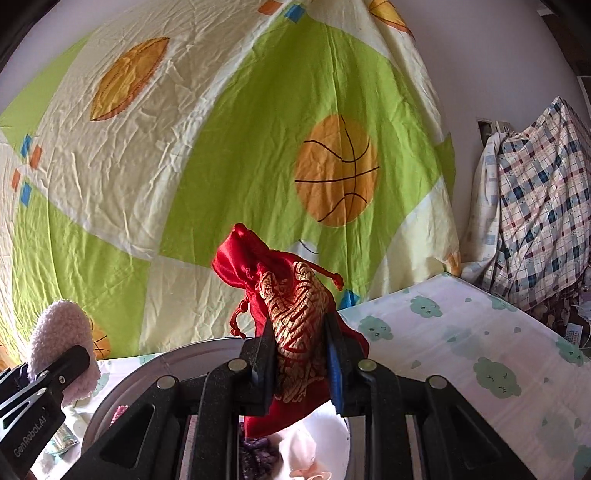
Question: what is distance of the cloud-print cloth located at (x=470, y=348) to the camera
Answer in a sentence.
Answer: Looking through the camera, the cloud-print cloth located at (x=470, y=348) is about 207 mm away.

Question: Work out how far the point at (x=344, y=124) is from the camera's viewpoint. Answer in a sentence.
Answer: From the look of it, the point at (x=344, y=124) is 318 mm from the camera.

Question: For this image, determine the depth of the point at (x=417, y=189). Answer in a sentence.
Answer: The image puts the point at (x=417, y=189) at a depth of 334 mm.

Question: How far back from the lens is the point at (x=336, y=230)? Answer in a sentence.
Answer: Seen from the camera, the point at (x=336, y=230) lies at a depth of 354 mm.

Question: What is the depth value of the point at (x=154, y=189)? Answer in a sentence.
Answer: The image puts the point at (x=154, y=189) at a depth of 279 mm.

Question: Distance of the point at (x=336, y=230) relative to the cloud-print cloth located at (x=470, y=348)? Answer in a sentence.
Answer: Measured in 3D, the distance from the cloud-print cloth located at (x=470, y=348) to the point at (x=336, y=230) is 255 mm.

